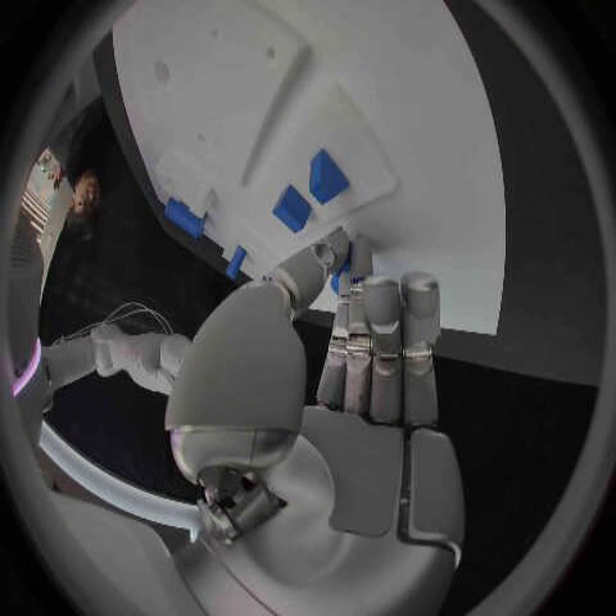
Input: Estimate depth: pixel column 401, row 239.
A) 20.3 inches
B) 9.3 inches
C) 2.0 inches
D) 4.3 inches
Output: D
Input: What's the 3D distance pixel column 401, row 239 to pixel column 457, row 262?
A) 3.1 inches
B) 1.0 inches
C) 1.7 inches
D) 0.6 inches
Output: C
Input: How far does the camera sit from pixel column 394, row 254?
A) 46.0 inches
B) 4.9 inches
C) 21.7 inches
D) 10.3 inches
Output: B
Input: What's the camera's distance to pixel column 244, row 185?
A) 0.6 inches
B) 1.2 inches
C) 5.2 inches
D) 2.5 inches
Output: C
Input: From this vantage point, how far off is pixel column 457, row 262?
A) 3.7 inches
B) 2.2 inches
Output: A
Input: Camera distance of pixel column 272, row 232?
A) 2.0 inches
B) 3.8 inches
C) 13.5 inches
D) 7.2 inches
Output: D
